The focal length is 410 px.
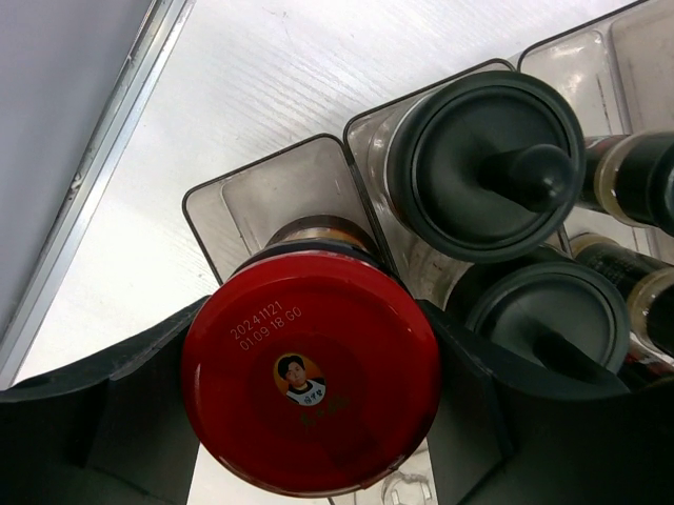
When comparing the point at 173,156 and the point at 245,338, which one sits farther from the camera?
the point at 173,156

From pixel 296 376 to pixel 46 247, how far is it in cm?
26.2

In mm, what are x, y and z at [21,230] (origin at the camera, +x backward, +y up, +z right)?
(-261, 18, -199)

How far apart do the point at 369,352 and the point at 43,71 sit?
0.739 feet

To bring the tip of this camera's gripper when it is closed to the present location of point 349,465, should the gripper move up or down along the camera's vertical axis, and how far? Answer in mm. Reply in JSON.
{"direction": "down", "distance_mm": 36}

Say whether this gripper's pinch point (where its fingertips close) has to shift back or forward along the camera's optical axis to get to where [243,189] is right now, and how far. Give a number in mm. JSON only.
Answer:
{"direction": "forward", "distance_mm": 93}

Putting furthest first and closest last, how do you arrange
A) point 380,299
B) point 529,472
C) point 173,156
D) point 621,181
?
point 173,156 > point 621,181 > point 380,299 > point 529,472

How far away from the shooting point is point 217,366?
0.328ft

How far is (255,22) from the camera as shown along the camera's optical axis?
0.728 ft

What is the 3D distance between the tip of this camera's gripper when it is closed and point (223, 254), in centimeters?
12.1

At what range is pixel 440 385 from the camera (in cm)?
10.5

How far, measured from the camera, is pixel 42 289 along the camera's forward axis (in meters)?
0.273

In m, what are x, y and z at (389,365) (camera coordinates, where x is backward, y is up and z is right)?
(-0.098, -0.025, 0.013)

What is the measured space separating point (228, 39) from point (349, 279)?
0.623 feet

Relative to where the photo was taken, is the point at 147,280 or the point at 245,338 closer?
the point at 245,338

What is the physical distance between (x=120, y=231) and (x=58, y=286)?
5.7 cm

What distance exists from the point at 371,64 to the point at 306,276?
0.176 meters

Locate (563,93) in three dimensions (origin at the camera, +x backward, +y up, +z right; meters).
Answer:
(-0.230, 0.094, 0.130)

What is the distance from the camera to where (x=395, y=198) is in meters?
0.142

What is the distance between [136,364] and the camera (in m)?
0.087

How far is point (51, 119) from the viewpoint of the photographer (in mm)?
229

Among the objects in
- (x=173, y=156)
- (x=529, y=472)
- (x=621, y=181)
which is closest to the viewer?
(x=529, y=472)

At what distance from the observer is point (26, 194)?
0.809 feet

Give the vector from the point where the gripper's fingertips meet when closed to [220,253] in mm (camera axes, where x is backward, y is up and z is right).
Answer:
(-103, 21, -63)

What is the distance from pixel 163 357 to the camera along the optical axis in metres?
0.099

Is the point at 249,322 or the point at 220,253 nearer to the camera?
the point at 249,322

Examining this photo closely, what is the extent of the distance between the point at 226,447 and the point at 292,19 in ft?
0.701
